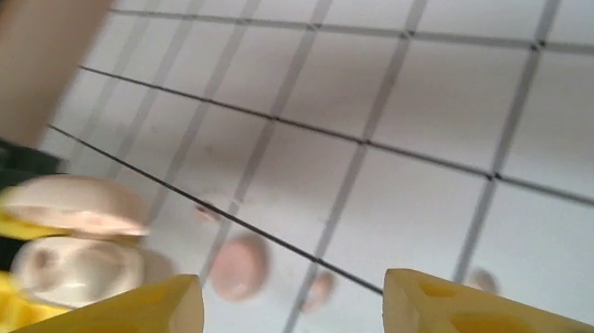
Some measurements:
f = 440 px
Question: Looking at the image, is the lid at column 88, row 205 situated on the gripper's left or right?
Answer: Left, I think.

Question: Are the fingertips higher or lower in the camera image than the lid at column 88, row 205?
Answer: In the camera image, the fingertips appear lower than the lid at column 88, row 205.

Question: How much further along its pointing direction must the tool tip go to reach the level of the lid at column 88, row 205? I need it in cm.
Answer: 3.9 cm in the pointing direction.

